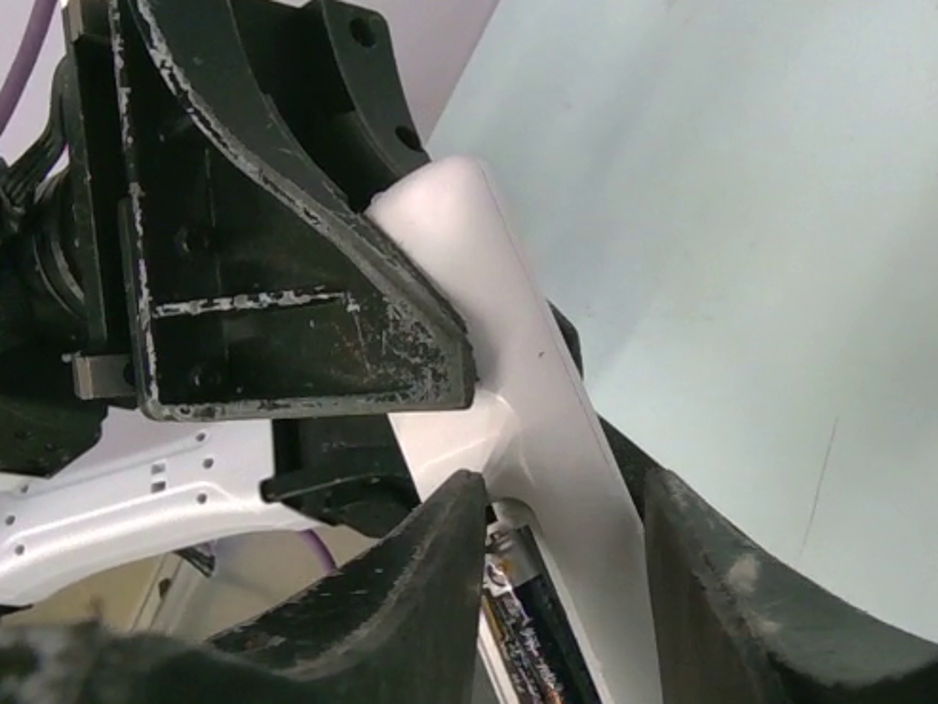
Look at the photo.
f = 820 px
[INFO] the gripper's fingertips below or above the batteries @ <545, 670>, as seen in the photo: above
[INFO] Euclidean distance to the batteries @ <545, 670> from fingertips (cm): 3.4
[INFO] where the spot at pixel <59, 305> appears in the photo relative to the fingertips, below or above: above
